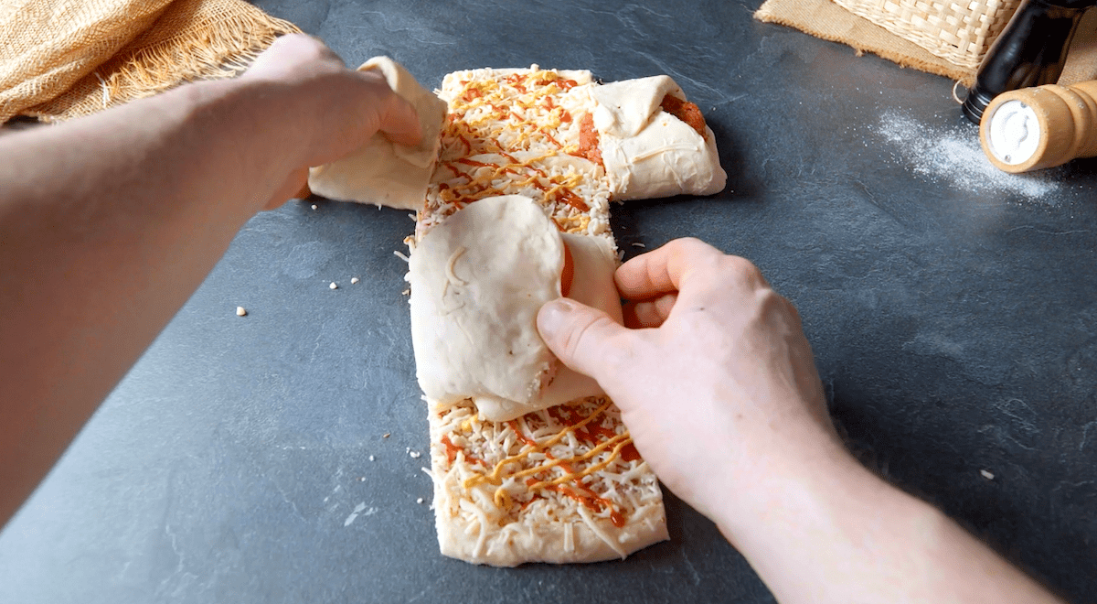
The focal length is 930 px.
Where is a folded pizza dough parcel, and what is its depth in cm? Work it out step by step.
Pixel: (498, 284)
Edge pixels: (525, 560), (528, 68)
Size in the image = √((528 − 525)² + (560 − 68)²) = 492 px
Actual size ≈ 28.2 cm
Depth = focal length × actual size / size in the image = 930 × 28.2 / 492 = 53.3 cm
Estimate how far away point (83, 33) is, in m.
0.73
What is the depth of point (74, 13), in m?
0.75
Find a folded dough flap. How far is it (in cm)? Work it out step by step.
Pixel: (484, 301)
Edge pixels: (468, 395), (504, 196)
Size in the image = √((504 − 468)² + (395 − 196)²) = 202 px
Actual size ≈ 11.3 cm
Depth = focal length × actual size / size in the image = 930 × 11.3 / 202 = 52.0 cm
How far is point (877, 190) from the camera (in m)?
0.67
